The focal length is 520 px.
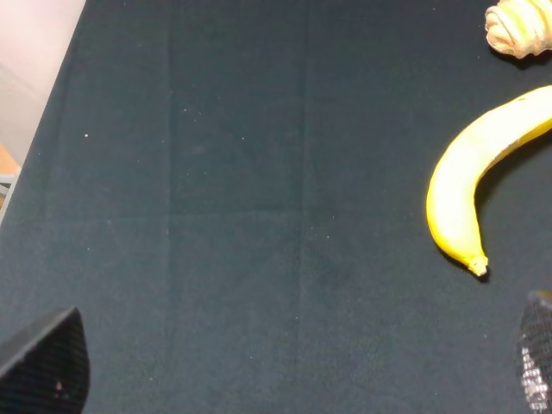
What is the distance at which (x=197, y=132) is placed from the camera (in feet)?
1.453

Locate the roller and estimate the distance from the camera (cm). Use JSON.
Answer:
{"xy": [520, 28], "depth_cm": 43.6}

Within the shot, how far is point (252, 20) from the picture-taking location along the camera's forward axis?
20.15 inches

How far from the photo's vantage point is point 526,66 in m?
0.460

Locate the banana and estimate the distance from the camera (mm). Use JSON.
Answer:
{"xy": [470, 185], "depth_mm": 370}

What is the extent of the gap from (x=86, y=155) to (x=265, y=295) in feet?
0.640

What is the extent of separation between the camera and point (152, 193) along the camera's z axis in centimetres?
41.3

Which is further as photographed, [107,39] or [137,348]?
[107,39]

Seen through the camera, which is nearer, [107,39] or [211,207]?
[211,207]

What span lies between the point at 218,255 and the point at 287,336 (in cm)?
7.8

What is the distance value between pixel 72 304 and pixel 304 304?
0.161 m

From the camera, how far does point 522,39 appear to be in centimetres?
43.6

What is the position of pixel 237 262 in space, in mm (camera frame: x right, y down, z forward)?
(-27, 42, 378)

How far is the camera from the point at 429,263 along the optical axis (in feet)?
1.214

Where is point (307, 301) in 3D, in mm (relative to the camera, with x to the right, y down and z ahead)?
(22, 67, 360)

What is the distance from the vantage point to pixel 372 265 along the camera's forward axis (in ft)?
1.219

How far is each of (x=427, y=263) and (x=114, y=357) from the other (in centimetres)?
22.2

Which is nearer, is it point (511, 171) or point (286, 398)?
point (286, 398)

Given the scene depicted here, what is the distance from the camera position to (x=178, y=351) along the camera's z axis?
347 mm
